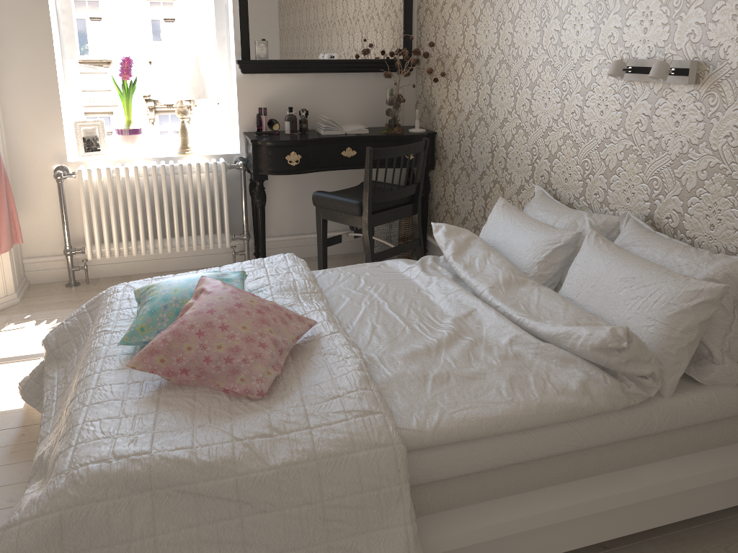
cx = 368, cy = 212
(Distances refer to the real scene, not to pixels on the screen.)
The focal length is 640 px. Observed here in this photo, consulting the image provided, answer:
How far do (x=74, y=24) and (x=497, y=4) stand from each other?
93.3 inches

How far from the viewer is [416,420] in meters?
1.45

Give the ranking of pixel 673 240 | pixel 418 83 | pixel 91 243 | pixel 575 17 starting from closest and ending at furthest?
1. pixel 673 240
2. pixel 575 17
3. pixel 91 243
4. pixel 418 83

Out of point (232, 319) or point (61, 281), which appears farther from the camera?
point (61, 281)

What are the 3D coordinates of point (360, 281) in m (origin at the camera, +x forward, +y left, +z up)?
(2.31, 0.03, -0.25)

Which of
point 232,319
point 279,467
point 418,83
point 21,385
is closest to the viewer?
point 279,467

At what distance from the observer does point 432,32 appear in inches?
147

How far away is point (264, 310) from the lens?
1.65 m

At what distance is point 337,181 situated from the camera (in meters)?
4.05

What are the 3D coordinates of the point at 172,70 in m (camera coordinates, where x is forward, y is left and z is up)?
(3.54, 1.09, 0.79)

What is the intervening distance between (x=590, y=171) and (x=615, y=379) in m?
1.05

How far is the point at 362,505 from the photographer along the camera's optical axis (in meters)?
1.29

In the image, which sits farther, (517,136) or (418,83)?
(418,83)

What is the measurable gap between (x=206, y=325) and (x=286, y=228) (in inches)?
96.9

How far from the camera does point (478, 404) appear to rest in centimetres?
151

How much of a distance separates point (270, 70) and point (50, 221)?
4.97ft

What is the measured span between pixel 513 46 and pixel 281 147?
1.33m

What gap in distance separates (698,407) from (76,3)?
3596 millimetres

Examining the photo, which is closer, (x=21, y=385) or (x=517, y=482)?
(x=517, y=482)

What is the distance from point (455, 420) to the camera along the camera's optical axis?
145 cm

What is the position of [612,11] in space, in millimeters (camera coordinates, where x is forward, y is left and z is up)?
(2252, -861, 714)

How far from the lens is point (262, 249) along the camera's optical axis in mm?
3677

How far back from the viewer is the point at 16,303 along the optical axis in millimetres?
3348
